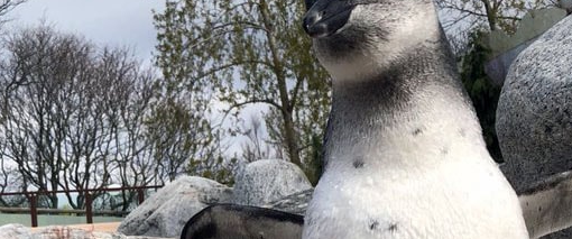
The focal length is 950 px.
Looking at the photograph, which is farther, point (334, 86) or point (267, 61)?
point (267, 61)

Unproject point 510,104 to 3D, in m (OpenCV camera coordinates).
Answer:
(1.21, -0.07, 5.44)

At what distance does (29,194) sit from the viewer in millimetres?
26064

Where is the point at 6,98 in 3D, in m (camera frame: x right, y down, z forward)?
(-9.54, -0.77, 31.71)

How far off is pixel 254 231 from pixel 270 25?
19345mm

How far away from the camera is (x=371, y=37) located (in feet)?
5.76

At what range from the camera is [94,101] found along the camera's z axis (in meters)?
34.4

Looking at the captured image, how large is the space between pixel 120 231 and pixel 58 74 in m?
19.3

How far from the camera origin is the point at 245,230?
2.03 meters

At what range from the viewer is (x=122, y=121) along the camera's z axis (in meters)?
35.1

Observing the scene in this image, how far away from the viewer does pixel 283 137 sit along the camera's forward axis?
79.0 feet

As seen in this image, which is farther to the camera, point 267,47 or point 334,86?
point 267,47

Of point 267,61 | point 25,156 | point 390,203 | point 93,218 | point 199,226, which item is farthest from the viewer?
point 25,156

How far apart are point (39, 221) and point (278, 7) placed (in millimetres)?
9353

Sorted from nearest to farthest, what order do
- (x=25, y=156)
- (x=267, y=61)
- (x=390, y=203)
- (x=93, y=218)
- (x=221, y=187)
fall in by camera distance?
(x=390, y=203)
(x=221, y=187)
(x=267, y=61)
(x=93, y=218)
(x=25, y=156)

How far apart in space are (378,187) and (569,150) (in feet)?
11.3

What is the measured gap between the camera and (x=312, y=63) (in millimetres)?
21220

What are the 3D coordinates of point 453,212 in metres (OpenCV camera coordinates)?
(0.29, 0.16, 1.70)

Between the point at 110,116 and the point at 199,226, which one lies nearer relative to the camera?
the point at 199,226

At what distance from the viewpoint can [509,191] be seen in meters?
1.79

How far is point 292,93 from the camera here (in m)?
22.3

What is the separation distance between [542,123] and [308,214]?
3518mm

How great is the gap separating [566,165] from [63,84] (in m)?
30.1
